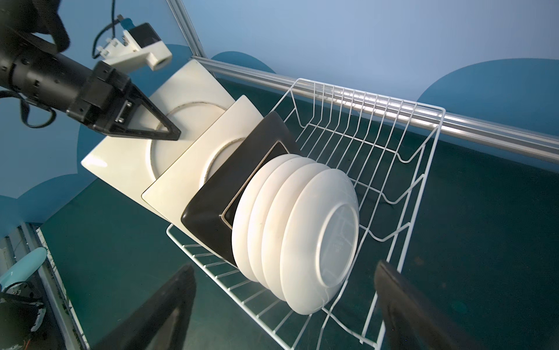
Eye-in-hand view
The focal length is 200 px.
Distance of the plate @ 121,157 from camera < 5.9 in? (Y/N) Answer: N.
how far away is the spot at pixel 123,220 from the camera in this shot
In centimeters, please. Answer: 50.5
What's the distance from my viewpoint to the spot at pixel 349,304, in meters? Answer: 0.322
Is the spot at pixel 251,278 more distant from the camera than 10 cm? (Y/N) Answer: Y.
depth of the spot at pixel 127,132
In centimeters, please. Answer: 24.1
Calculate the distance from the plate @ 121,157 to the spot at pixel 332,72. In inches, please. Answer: 19.7
